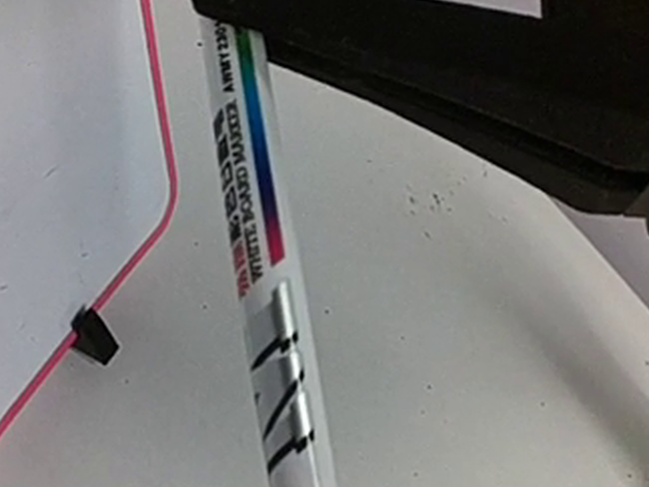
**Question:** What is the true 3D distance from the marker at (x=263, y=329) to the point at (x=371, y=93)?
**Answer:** 43 mm

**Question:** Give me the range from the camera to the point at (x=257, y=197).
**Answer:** 103 mm

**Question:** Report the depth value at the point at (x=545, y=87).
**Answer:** 85 mm

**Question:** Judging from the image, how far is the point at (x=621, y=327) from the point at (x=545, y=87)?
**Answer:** 537 mm

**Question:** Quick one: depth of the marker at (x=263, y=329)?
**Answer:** 99 mm

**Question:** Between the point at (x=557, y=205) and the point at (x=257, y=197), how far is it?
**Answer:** 569 mm

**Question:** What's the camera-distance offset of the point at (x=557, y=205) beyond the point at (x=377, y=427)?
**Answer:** 230 mm

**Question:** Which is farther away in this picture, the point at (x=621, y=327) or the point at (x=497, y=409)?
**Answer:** the point at (x=621, y=327)

